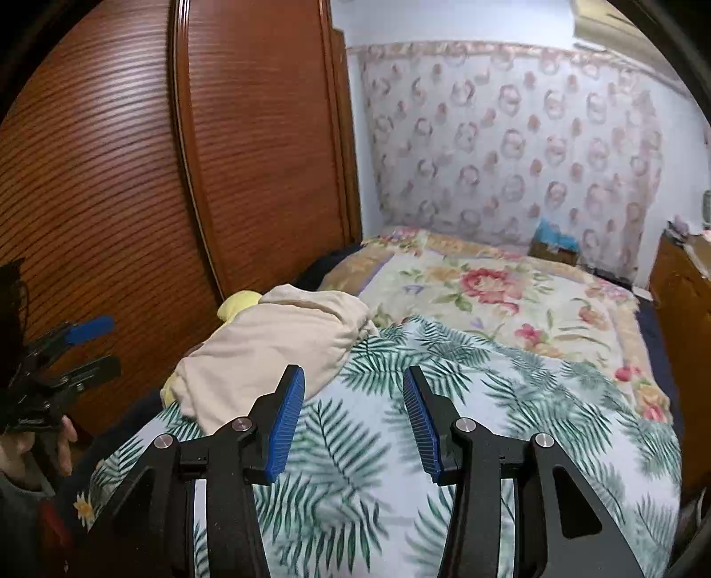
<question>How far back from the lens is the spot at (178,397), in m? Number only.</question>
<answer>0.256</answer>
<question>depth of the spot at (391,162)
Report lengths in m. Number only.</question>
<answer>1.875</answer>
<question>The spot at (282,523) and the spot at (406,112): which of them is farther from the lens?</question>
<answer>spot at (406,112)</answer>
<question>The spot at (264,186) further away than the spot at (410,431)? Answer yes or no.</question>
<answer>yes</answer>
